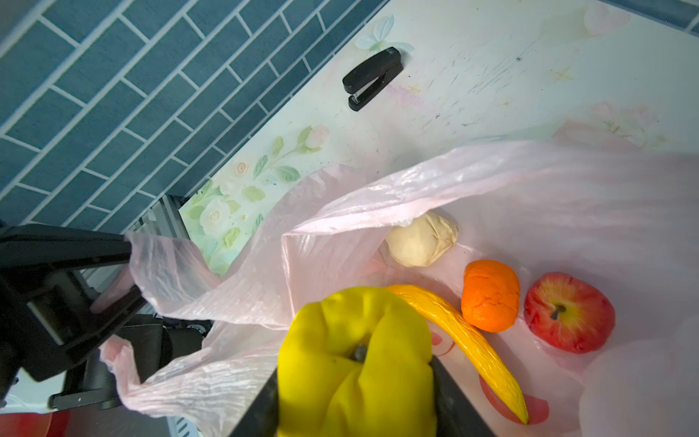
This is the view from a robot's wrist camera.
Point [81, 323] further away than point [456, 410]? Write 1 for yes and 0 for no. 1
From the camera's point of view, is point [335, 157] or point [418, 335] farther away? That would be point [335, 157].
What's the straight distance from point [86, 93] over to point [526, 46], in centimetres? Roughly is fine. Just about 64 centimetres.
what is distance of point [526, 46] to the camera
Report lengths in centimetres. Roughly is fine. 37 centimetres or so.
